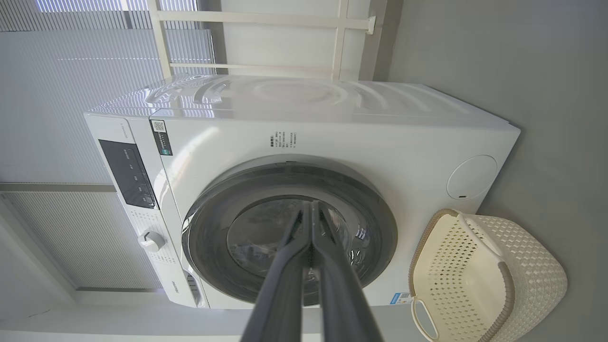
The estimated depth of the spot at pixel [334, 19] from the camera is 99.9 cm.
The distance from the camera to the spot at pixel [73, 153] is 120.7 cm.
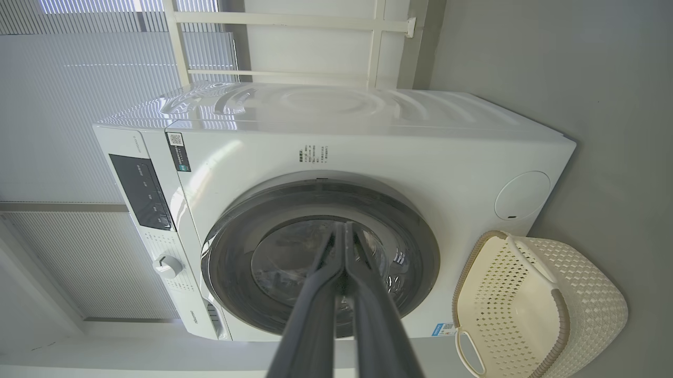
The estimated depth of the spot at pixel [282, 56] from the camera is 104.5 cm.
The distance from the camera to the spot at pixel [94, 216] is 130.2 cm.
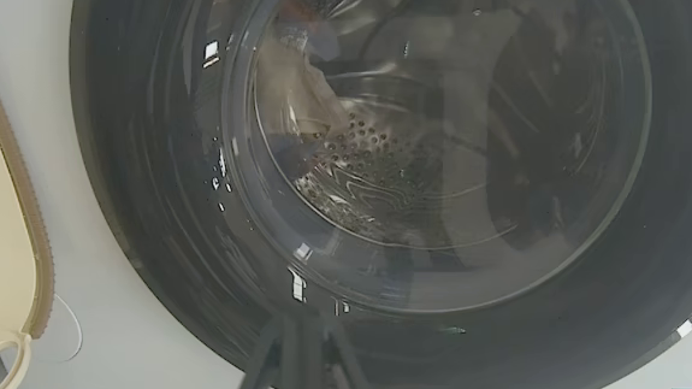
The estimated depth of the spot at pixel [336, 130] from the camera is 43.2 cm.
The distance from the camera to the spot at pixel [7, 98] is 42.6 cm.
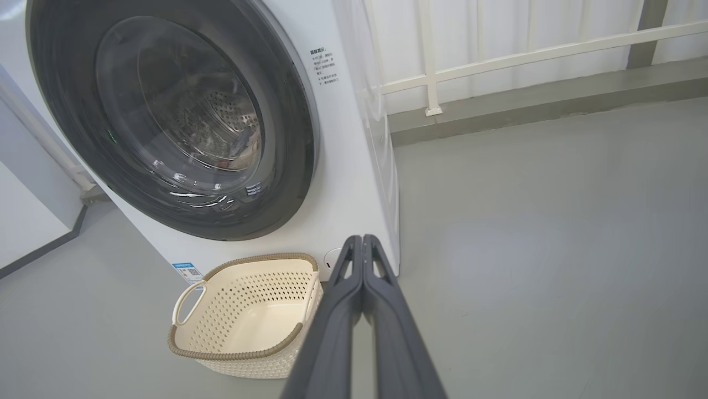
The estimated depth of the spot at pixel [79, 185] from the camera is 149.8 cm.
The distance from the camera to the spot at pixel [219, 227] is 51.9 cm.
